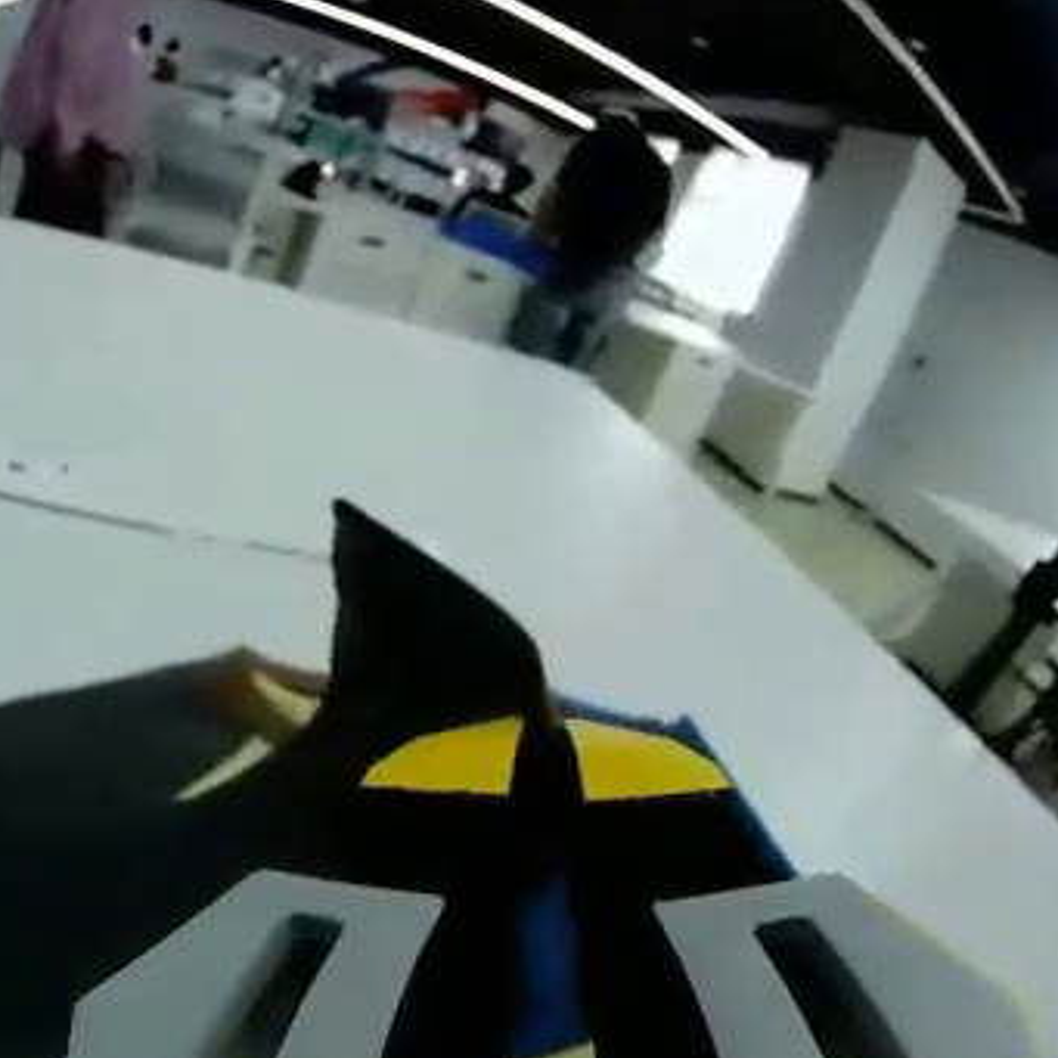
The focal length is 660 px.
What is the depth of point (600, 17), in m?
4.080
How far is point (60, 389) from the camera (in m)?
0.375
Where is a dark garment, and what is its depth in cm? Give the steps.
Position in the image: (615, 187)
Endpoints: (553, 203), (665, 212)
Size in the image = √((665 - 553)² + (212 - 203)²) = 112 px
True size ≈ 40.3 cm
Depth = focal length · true size / size in the image = 660 · 40.3 / 112 = 237.5 cm
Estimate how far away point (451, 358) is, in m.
0.857
